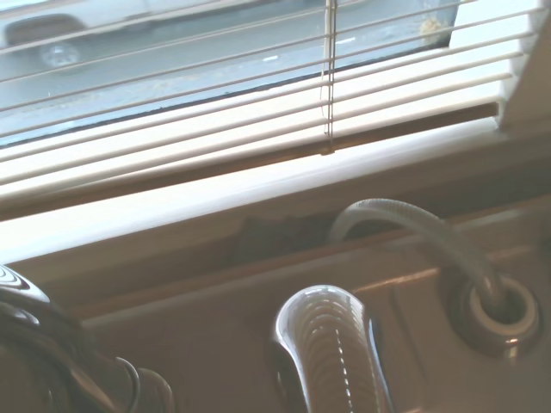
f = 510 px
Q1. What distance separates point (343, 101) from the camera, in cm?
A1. 42.2 cm

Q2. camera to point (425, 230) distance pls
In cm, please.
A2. 30.4 cm

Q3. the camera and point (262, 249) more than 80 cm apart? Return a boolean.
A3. false

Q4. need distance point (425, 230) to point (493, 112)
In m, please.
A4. 0.232 m

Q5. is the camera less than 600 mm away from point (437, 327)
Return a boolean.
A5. true

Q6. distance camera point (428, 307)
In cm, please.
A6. 30.5 cm

